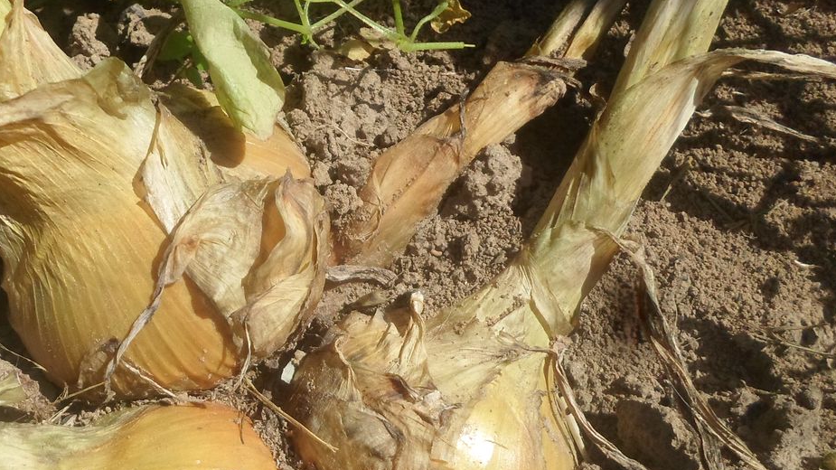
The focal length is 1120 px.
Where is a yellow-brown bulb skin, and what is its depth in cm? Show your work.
Pixel: (427, 424)
Opposite edges: (292, 390), (573, 456)
Size in pixels = sqrt((573 - 292)^2 + (456 - 390)^2) = 289 px
True size ≈ 7.2 cm
Distance from the camera = focal length * true size / size in pixels = 1120 * 7.2 / 289 = 27.9 cm
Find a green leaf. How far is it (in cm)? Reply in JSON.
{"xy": [230, 55], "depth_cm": 28.5}
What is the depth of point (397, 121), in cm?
33.3
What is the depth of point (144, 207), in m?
0.272
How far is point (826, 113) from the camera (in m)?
0.328
